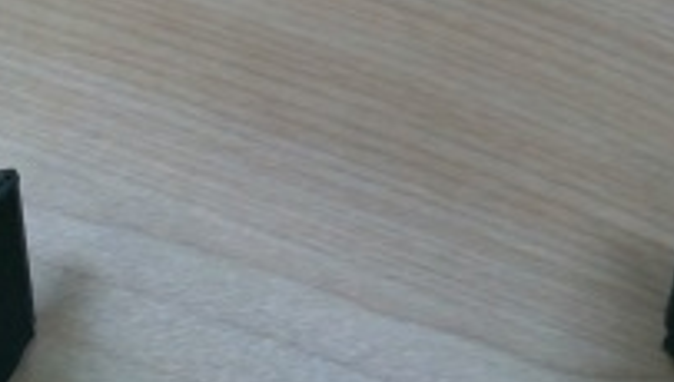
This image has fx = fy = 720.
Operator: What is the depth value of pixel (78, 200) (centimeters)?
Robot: About 10.5 centimeters
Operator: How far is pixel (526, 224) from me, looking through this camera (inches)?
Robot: About 4.3 inches
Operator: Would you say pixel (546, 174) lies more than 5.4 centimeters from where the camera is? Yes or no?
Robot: Yes
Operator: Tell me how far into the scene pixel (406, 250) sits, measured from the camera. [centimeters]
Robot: About 10.6 centimeters
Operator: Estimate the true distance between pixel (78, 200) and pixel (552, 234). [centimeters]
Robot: About 7.0 centimeters
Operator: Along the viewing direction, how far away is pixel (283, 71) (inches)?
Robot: About 4.6 inches
